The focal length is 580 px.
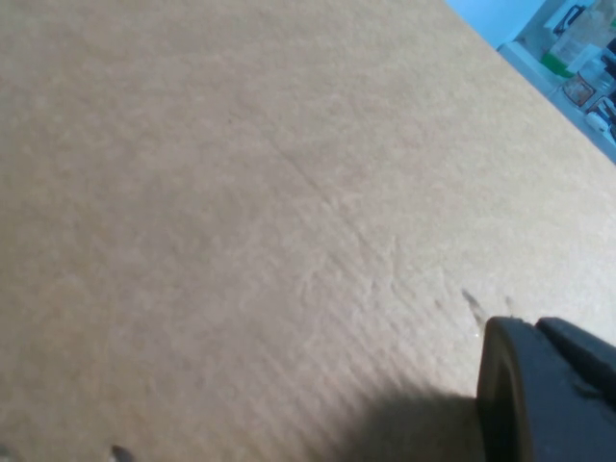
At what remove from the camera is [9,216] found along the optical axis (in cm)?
9.9

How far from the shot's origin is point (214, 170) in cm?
12.6

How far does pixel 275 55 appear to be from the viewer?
162 millimetres

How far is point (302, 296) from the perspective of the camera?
0.383 feet

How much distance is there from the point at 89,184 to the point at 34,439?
0.05 meters

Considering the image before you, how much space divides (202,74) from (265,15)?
0.132 ft

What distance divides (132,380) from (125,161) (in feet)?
0.15

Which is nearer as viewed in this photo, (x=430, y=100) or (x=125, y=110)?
(x=125, y=110)

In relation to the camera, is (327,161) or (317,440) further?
(327,161)

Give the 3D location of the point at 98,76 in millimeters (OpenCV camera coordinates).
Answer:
(-45, -35, 127)

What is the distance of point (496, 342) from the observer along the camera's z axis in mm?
108

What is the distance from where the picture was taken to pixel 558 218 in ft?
0.59

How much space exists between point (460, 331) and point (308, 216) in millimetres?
43

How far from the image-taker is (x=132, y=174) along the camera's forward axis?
4.54 inches

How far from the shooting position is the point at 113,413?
3.49 inches

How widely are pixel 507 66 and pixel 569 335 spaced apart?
153 mm

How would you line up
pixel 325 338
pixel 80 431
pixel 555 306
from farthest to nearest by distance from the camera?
pixel 555 306 > pixel 325 338 > pixel 80 431

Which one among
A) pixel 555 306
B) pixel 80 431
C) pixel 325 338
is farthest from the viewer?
pixel 555 306

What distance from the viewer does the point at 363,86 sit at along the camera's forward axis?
17.3 centimetres

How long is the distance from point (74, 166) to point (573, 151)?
0.17 m

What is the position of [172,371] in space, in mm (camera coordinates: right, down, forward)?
(-22, 22, 96)

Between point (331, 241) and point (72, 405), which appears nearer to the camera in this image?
point (72, 405)

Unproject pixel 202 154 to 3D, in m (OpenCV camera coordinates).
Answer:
(-0.023, -0.018, 0.127)
